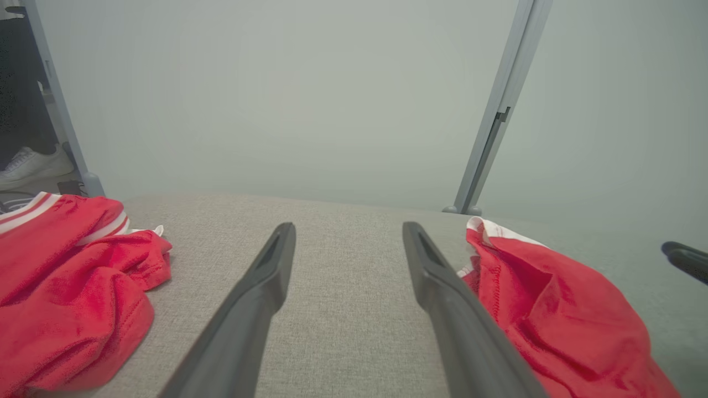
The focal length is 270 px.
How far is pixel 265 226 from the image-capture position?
33.5cm

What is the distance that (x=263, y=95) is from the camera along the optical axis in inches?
23.75

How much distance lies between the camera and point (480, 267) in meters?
0.205

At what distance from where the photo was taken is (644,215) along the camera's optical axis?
0.759m

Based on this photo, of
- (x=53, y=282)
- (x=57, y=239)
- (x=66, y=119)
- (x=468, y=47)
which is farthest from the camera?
(x=66, y=119)

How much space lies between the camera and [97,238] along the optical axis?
0.232 meters

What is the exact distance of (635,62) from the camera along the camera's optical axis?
22.24 inches

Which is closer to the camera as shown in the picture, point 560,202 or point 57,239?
point 57,239

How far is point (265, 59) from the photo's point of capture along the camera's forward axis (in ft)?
1.860

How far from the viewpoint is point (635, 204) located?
29.21 inches

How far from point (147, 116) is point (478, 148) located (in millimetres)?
794

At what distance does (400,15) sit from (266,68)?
0.296 m

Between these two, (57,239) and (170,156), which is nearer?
(57,239)

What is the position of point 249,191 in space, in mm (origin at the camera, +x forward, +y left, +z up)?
(718, 278, 53)

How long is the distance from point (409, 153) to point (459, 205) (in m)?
0.217

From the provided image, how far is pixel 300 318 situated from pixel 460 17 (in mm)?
623

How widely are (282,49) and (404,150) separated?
1.137 ft

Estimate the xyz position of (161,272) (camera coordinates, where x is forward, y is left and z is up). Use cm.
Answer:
(23.2, 16.7, -5.3)

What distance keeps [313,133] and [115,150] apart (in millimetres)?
504

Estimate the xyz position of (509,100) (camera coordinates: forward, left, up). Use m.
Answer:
(0.618, -0.358, 0.256)

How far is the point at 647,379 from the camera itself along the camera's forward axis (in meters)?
0.149

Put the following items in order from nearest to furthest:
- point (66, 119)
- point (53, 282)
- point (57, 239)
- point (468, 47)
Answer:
point (53, 282)
point (57, 239)
point (468, 47)
point (66, 119)

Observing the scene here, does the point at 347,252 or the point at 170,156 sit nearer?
the point at 347,252
